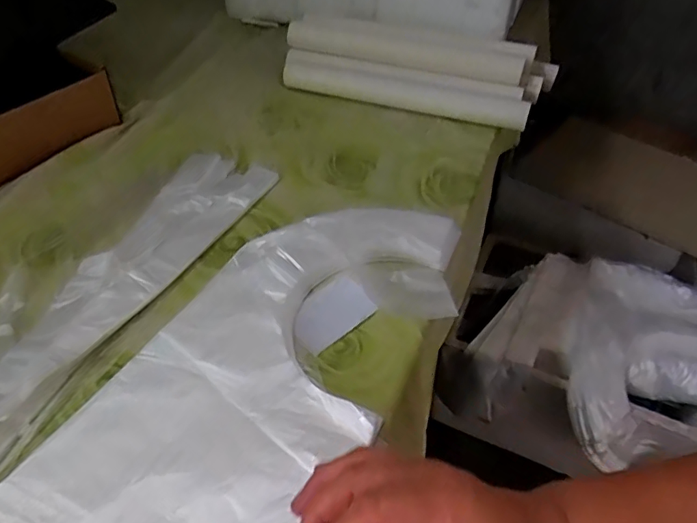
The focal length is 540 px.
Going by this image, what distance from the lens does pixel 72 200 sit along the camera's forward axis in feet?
2.001

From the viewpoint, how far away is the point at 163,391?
1.434 feet

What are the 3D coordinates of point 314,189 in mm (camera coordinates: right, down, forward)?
(-41, -87, 656)

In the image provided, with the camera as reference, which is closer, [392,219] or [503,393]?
[392,219]

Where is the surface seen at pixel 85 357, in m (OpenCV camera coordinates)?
(-0.228, 0.083, 0.467)

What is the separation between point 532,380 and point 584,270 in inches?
9.58

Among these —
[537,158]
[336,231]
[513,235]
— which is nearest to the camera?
[336,231]

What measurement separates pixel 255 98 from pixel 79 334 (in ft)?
1.475

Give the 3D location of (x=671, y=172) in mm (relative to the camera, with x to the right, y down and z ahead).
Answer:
(756, -207, 1261)

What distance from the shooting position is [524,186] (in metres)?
1.131

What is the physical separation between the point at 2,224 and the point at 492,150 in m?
0.609

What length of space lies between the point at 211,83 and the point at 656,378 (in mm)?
859

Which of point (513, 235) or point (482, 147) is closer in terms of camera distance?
point (482, 147)

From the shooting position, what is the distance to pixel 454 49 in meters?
0.782

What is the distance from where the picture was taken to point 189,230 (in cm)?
58.5

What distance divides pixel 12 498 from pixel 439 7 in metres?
0.802

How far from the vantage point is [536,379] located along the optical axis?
36.40 inches

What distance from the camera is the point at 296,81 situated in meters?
0.818

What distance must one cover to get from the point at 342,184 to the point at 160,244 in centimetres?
22.8

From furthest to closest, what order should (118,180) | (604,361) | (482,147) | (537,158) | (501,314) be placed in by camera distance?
1. (537,158)
2. (501,314)
3. (604,361)
4. (482,147)
5. (118,180)

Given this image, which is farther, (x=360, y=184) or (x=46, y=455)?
(x=360, y=184)

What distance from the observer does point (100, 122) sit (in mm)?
710

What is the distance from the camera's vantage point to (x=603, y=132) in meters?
1.253
